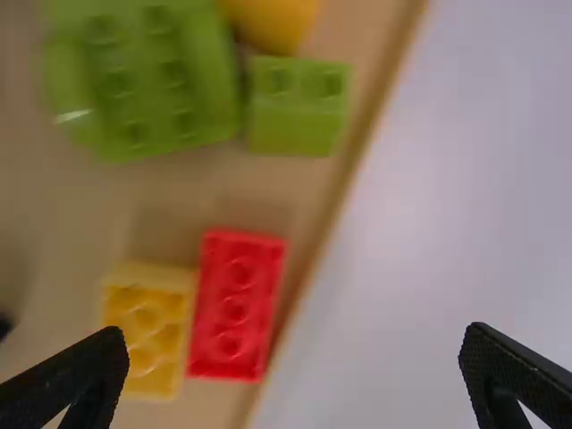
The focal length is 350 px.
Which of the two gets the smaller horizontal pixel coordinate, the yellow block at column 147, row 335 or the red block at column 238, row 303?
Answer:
The yellow block.
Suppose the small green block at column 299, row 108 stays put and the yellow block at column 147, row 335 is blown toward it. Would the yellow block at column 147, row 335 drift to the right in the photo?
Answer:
Yes.
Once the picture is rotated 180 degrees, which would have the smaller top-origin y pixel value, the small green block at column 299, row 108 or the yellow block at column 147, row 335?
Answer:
The yellow block.
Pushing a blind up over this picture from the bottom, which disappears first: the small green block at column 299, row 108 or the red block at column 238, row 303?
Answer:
The red block.
